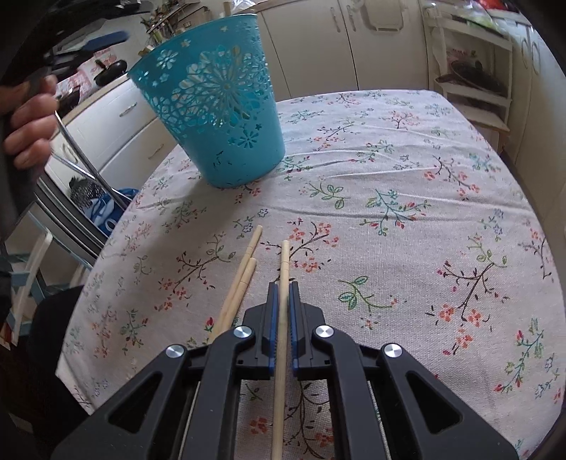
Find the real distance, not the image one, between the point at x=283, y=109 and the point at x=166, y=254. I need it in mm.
287 millimeters
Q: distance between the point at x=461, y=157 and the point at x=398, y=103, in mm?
146 millimeters
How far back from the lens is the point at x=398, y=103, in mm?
243 millimeters
